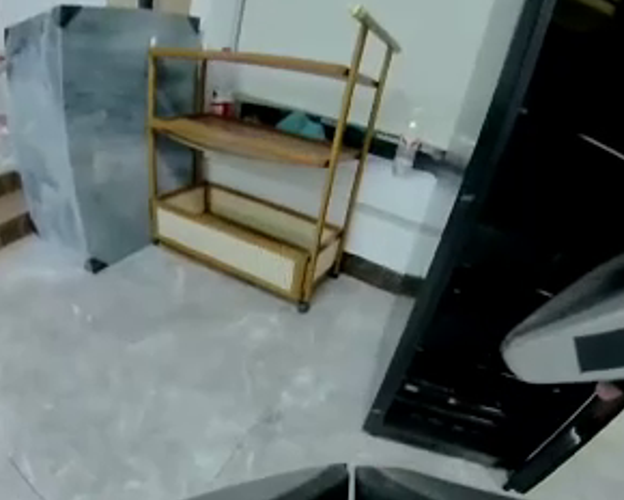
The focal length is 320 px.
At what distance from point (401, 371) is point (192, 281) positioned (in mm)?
805

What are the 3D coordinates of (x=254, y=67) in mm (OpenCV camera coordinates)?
(-234, -729, 1255)

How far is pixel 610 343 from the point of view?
0.096 metres

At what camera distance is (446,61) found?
0.983 meters

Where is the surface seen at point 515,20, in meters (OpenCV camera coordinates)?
(0.226, -0.280, 0.309)

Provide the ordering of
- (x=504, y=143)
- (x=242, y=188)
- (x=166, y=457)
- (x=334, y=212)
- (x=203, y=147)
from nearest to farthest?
(x=504, y=143) < (x=166, y=457) < (x=203, y=147) < (x=334, y=212) < (x=242, y=188)

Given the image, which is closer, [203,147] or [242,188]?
[203,147]

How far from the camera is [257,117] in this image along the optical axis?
132.8 centimetres

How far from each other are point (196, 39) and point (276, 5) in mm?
325

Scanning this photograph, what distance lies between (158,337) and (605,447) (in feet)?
4.535

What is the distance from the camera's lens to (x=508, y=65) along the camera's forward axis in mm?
323

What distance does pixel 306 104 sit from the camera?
122.1cm

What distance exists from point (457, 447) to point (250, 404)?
1.607ft

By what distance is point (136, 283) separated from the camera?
104.5 centimetres

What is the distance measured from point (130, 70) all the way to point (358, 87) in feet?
2.472

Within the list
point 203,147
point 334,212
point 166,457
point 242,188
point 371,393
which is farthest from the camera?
point 242,188

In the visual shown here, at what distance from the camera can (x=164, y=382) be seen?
72.4 cm

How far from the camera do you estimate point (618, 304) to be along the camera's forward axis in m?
0.098

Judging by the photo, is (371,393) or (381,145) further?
(381,145)

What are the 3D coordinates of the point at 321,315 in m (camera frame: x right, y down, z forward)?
(0.029, 0.210, 1.028)

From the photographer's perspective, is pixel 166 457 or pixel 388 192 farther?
pixel 388 192

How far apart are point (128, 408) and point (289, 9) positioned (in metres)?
1.384

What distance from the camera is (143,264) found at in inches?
45.32
